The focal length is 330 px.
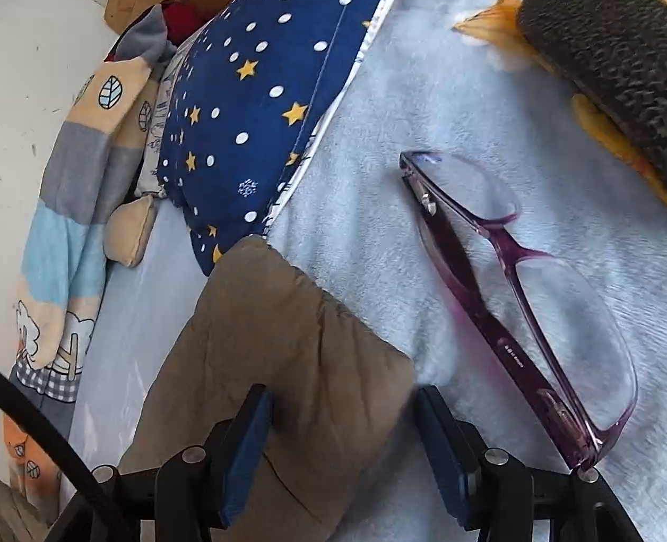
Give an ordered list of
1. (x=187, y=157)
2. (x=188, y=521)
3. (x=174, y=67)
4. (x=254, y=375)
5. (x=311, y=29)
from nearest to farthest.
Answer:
(x=188, y=521) → (x=254, y=375) → (x=311, y=29) → (x=187, y=157) → (x=174, y=67)

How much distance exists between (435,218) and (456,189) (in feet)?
0.04

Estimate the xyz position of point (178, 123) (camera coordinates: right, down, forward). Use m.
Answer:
(-0.124, -0.121, 0.222)

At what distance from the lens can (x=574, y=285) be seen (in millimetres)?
71

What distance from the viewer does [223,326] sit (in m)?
0.13

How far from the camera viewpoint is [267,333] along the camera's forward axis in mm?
118

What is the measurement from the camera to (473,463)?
0.199 ft

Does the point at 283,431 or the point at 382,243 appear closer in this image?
the point at 283,431

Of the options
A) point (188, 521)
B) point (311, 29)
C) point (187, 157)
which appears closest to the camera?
point (188, 521)

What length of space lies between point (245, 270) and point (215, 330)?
0.097 ft

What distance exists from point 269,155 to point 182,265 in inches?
5.42

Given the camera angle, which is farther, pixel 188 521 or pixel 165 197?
pixel 165 197

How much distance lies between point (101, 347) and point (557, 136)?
20.49 inches

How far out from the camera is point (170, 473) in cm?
6.0

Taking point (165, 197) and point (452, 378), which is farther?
point (165, 197)

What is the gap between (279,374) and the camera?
0.11 m

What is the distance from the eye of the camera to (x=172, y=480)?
0.188ft

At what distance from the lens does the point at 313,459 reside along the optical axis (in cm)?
9.2

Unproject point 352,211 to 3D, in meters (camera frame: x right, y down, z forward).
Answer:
(0.008, -0.026, 0.142)

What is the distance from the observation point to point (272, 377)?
0.11 meters

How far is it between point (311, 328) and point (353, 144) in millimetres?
96

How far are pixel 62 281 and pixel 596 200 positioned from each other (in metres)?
0.53

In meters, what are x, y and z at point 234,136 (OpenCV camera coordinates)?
(-0.059, -0.082, 0.179)
